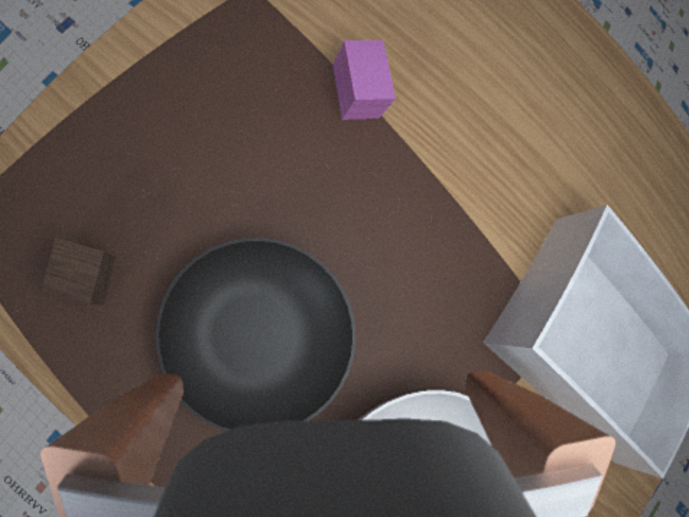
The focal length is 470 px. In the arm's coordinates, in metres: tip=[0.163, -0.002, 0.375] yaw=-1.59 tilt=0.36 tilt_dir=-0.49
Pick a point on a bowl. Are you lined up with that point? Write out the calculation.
Bowl: at (256, 334)
Spot straight below the gripper: (257, 330)
Error right in the image ≈ -0.001 m
Error up in the image ≈ -0.004 m
Image right, in the arm's axes = (cos(yaw), sin(yaw)) = (cos(-1.59), sin(-1.59)) = (-0.019, -1.000)
Image up, in the arm's axes = (-sin(yaw), cos(yaw)) = (1.000, -0.019)
Move = error right × image right + error up × image up = -0.001 × (-0.019, -1.000) + (-0.004) × (1.000, -0.019) = (-0.004, 0.001) m
Target = tip + move = (0.163, -0.002) + (-0.004, 0.001) = (0.159, -0.001) m
Distance to move = √((-0.004)² + 0.001²) = 0.004 m
Lined up (within 0.02 m)? 0.004 < 0.02, so yes
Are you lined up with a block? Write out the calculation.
Block: at (363, 80)
Spot straight below the gripper: (257, 330)
Error right in the image ≈ 0.096 m
Error up in the image ≈ 0.234 m
Image right, in the arm's axes = (cos(yaw), sin(yaw)) = (cos(-1.59), sin(-1.59)) = (-0.019, -1.000)
Image up, in the arm's axes = (-sin(yaw), cos(yaw)) = (1.000, -0.019)
Move = error right × image right + error up × image up = 0.096 × (-0.019, -1.000) + 0.234 × (1.000, -0.019) = (0.232, -0.100) m
Target = tip + move = (0.163, -0.002) + (0.232, -0.100) = (0.395, -0.102) m
Distance to move = √(0.232² + (-0.100)²) = 0.253 m
Lined up (within 0.02 m)? 0.253 ≥ 0.02, so no
